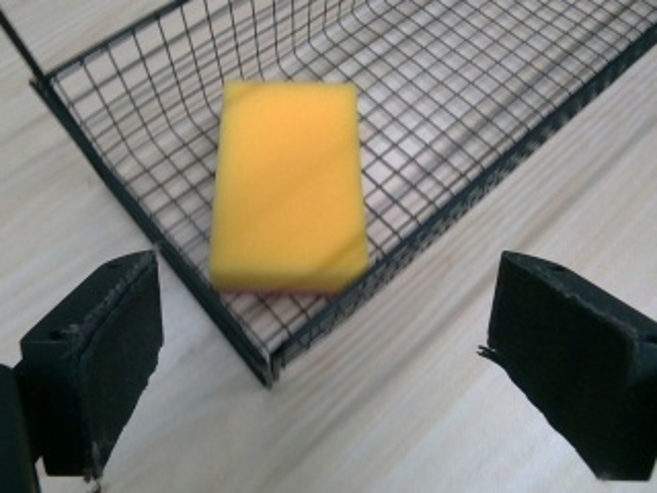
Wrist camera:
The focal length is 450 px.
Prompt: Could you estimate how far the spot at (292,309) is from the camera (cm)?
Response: 21.7 cm.

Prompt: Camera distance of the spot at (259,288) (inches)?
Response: 7.8 in.

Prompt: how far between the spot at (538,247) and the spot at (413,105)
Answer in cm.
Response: 10.6 cm.

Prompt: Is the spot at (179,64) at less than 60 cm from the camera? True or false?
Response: True.

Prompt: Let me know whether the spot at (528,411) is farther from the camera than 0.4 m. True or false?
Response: False.

